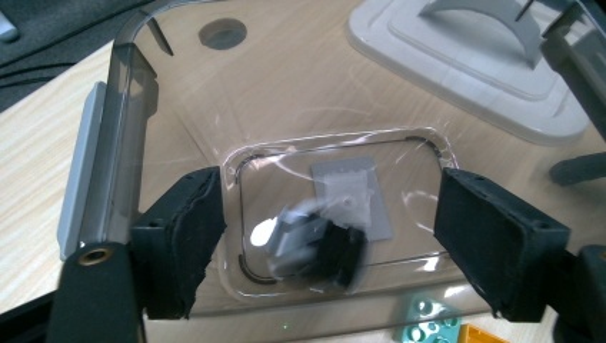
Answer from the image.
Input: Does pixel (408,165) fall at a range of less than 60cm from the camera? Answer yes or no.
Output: Yes.
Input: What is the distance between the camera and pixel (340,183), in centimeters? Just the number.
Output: 25.0
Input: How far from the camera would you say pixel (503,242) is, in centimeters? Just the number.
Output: 7.3
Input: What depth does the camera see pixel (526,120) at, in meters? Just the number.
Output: 0.271
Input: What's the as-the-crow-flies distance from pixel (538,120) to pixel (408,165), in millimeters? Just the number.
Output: 125
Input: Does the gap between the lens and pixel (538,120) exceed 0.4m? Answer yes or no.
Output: No.
